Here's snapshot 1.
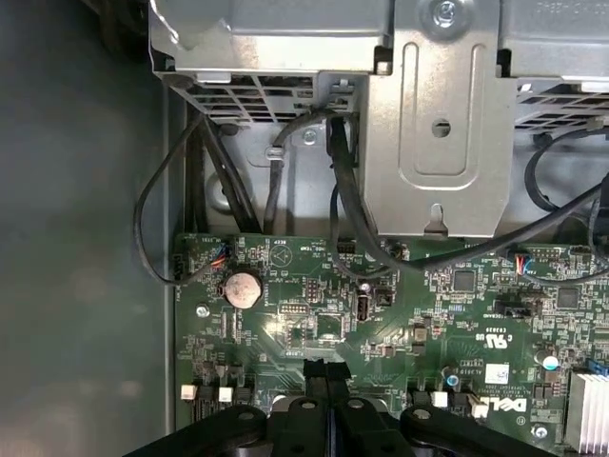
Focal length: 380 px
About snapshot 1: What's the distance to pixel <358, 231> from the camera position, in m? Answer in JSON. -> {"estimate_m": 0.143}
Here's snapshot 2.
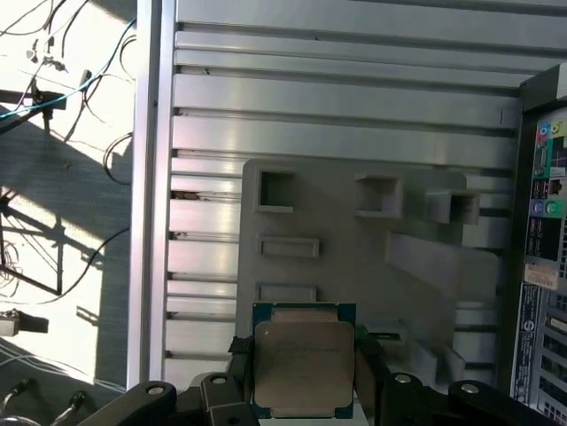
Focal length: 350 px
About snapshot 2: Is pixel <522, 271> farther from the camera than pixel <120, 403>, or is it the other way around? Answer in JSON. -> {"estimate": "pixel <522, 271>"}
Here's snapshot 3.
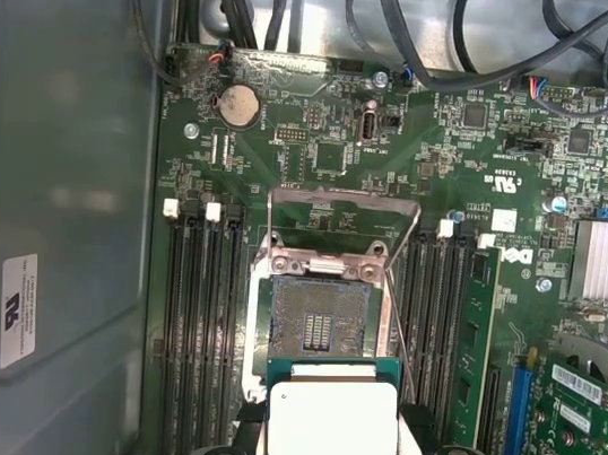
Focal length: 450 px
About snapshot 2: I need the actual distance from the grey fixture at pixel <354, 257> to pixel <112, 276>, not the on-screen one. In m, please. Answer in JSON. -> {"estimate_m": 1.058}
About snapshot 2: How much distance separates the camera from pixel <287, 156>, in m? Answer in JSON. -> {"estimate_m": 0.339}
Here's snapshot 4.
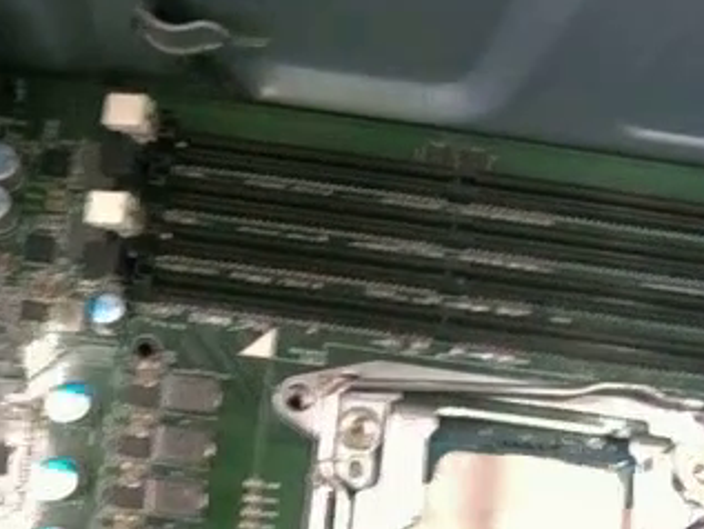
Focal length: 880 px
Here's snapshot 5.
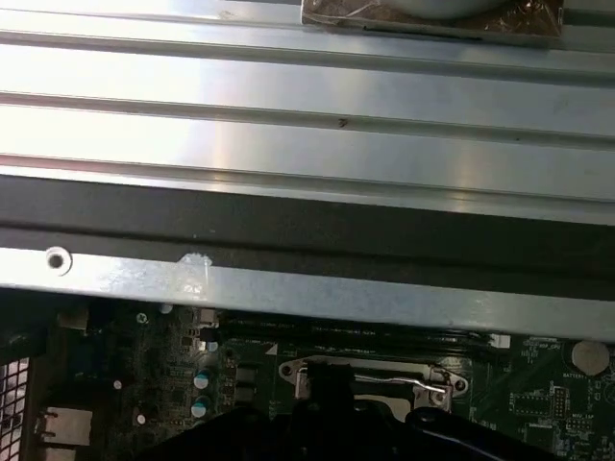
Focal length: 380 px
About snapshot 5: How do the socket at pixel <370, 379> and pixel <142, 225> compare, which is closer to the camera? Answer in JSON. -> {"estimate": "pixel <142, 225>"}
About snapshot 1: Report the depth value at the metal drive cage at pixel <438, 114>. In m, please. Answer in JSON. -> {"estimate_m": 0.124}
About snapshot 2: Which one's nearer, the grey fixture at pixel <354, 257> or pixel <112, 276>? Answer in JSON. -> {"estimate": "grey fixture at pixel <354, 257>"}
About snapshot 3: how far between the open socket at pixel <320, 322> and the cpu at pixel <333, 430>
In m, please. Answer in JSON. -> {"estimate_m": 0.098}
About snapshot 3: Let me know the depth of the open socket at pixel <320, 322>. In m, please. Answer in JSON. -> {"estimate_m": 0.237}
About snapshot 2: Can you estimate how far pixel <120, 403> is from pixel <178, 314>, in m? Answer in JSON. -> {"estimate_m": 0.266}
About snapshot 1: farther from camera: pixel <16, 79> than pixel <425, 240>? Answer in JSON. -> {"estimate": false}
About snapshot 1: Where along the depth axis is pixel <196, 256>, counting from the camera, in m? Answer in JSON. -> {"estimate_m": 0.215}
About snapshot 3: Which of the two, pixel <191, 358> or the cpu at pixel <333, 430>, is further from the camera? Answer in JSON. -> {"estimate": "pixel <191, 358>"}
